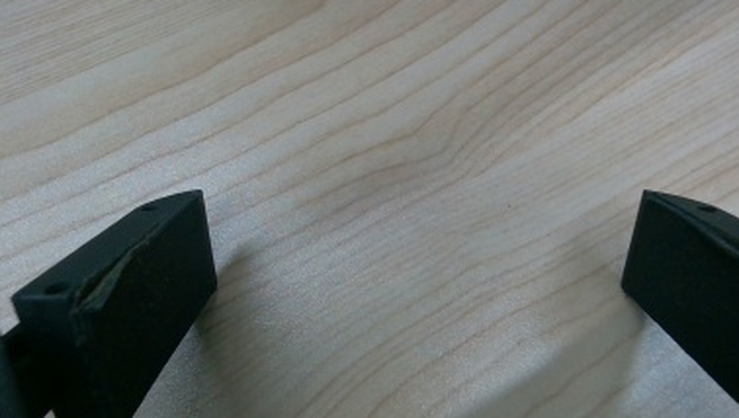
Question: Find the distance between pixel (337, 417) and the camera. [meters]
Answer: 0.112

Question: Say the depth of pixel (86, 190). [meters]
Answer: 0.139

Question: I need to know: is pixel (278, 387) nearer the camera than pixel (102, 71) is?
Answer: Yes.

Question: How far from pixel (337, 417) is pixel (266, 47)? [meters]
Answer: 0.131

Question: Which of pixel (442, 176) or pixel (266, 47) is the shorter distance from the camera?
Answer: pixel (442, 176)

